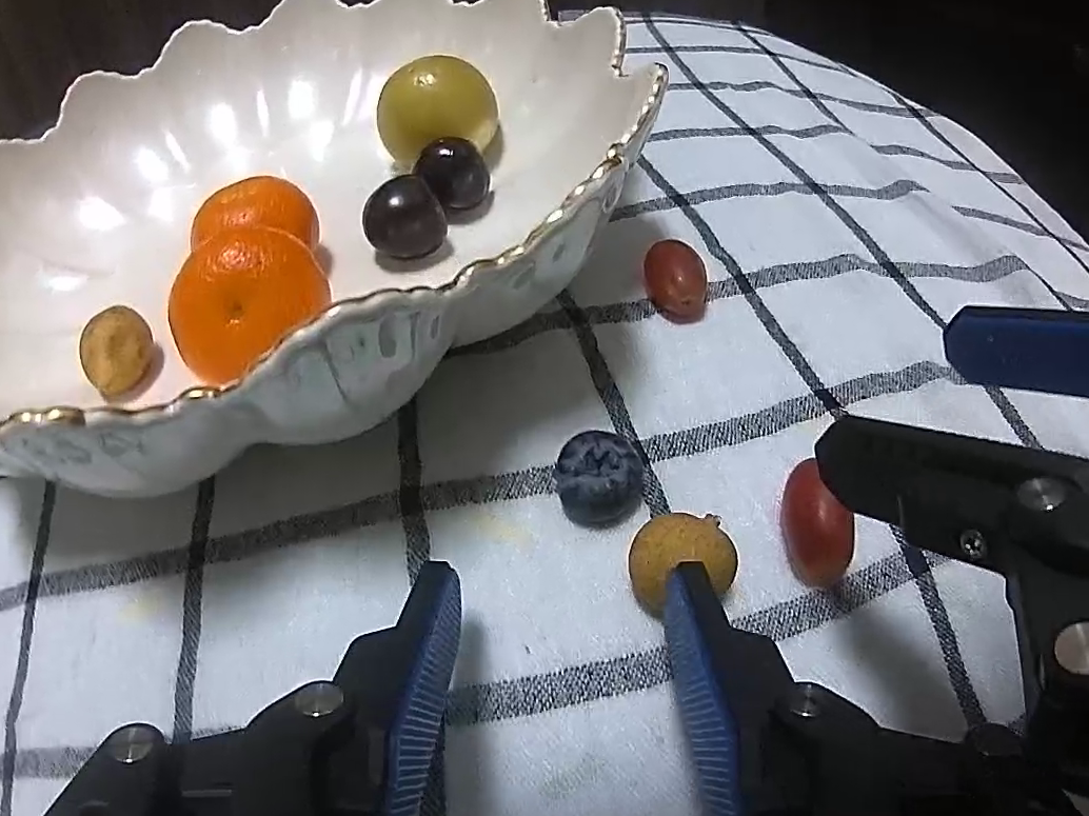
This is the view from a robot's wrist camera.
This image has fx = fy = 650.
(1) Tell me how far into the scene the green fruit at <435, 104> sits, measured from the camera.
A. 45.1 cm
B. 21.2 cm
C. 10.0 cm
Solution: B
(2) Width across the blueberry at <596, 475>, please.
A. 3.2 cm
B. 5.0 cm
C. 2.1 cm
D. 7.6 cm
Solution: C
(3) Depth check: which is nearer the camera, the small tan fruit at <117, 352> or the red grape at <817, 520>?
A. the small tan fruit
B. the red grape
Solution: B
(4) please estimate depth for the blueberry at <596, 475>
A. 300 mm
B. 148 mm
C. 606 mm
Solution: B
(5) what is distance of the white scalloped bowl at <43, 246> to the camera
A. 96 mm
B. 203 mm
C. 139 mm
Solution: B
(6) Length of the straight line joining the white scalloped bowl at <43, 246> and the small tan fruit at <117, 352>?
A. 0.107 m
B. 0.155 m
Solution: A
